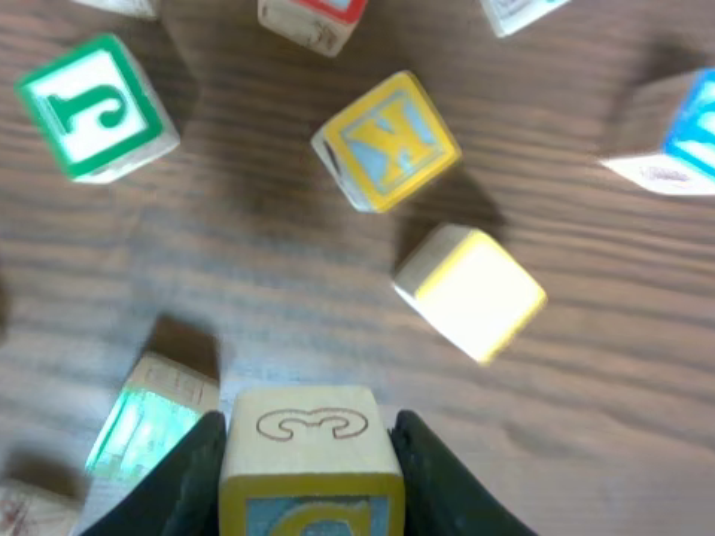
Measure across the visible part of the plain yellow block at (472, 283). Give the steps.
Actual span ≈ 3.2 cm
Endpoints: (431, 325), (505, 251)
Span in the image = √((505 − 431)² + (325 − 251)²) = 105 px
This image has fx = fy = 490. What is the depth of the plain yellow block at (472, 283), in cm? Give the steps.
Depth = focal length × actual span ÷ span in the image = 490 × 3.2 ÷ 105 = 14.9 cm
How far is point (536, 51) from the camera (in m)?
0.171
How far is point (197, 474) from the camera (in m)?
0.073
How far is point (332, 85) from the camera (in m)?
0.165
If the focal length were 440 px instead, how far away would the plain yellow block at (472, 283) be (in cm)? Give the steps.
Depth = focal length × actual span ÷ span in the image = 440 × 3.2 ÷ 105 = 13.4 cm
